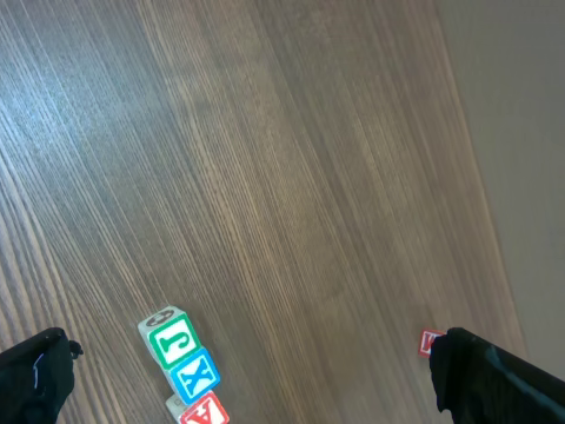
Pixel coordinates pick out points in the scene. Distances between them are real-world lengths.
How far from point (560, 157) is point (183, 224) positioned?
425 millimetres

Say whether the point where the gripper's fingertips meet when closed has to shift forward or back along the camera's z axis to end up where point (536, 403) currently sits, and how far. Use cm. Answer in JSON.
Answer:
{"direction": "back", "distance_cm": 2.8}

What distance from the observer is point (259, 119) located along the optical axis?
33.7 cm

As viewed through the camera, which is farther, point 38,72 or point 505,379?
point 38,72

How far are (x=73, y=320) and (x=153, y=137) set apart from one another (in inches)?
5.59

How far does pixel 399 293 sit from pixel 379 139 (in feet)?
0.555

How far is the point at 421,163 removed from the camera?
45.9 cm

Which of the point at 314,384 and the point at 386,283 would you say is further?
the point at 386,283

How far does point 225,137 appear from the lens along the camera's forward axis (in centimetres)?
31.8

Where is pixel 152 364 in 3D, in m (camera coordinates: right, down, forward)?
(-0.096, 0.112, 0.275)

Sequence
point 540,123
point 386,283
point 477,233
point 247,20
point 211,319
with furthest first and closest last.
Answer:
point 477,233 > point 540,123 > point 386,283 > point 247,20 > point 211,319

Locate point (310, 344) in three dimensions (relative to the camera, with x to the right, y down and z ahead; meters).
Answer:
(0.025, 0.122, 0.355)

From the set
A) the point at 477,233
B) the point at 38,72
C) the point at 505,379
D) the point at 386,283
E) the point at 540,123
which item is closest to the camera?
the point at 505,379

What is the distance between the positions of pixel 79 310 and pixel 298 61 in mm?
284

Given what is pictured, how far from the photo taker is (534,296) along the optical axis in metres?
0.527

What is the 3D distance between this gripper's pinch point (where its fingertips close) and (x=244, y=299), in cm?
23.0

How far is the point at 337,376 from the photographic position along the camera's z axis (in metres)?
0.370

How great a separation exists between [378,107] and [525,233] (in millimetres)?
266

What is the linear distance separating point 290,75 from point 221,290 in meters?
0.206

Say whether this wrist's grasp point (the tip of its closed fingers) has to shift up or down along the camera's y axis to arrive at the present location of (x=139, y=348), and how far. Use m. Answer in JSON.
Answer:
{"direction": "down", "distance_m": 0.065}

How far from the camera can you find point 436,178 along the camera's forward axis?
0.471m

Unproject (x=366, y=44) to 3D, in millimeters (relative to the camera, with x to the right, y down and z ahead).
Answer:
(90, -181, 419)

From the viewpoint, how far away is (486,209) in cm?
52.8

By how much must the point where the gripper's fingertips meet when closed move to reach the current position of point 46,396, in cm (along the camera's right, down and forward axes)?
(-4.5, 0.7, -1.4)

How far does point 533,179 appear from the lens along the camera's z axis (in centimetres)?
47.7

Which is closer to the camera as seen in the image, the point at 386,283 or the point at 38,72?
the point at 38,72

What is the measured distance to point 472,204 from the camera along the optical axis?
1.673 feet
